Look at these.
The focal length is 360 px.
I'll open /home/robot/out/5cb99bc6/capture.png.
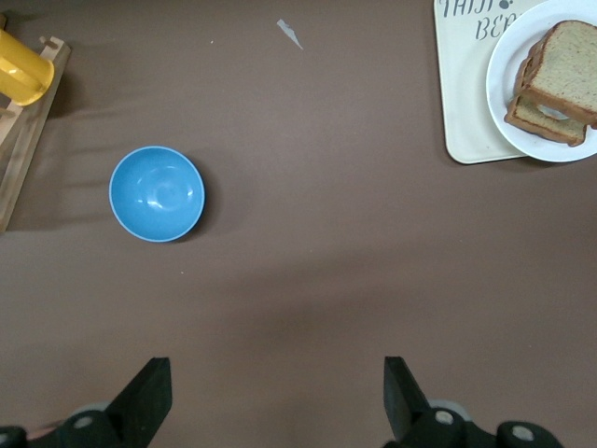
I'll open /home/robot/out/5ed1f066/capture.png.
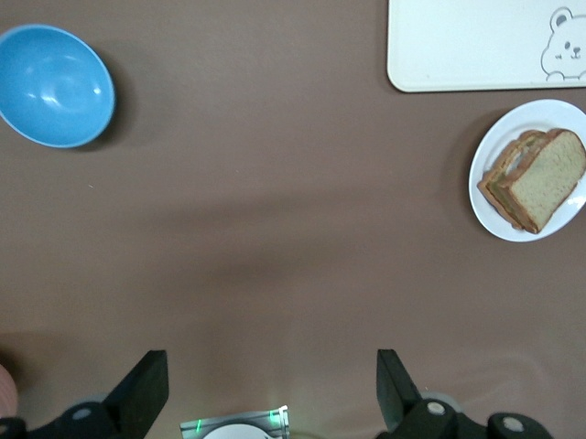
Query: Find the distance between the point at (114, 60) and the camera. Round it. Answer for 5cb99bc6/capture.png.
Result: Approximately 53 cm.
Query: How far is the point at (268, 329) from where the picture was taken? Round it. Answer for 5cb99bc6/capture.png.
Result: Roughly 57 cm.
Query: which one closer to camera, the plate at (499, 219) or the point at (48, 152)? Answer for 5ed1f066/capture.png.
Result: The point at (48, 152) is the nearer one.
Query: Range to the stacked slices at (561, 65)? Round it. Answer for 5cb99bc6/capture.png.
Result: Close to 47 cm.
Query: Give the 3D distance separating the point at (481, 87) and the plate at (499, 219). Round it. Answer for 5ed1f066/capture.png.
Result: ~21 cm
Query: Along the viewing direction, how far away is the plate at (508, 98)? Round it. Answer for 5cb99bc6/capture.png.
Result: About 53 cm from the camera.
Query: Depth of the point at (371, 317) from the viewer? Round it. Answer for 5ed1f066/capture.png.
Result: It's 61 cm away.
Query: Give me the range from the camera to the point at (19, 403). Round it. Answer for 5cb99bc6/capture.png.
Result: It's about 59 cm away.
